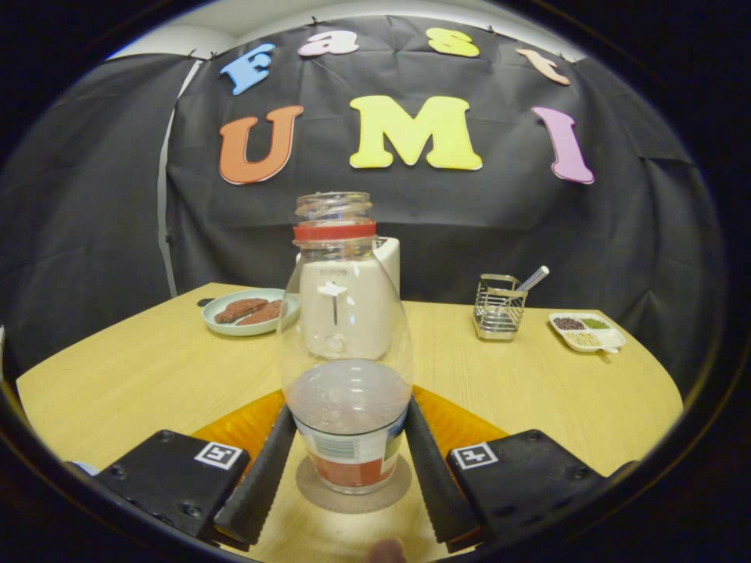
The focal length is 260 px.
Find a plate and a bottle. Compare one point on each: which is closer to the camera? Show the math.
Plate: pixel (229, 329), depth ≈ 40.2 cm
Bottle: pixel (344, 341), depth ≈ 9.3 cm
Depths: 9.3 < 40.2
Answer: bottle
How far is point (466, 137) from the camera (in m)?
0.48
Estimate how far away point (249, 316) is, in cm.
49.4
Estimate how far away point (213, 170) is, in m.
0.72
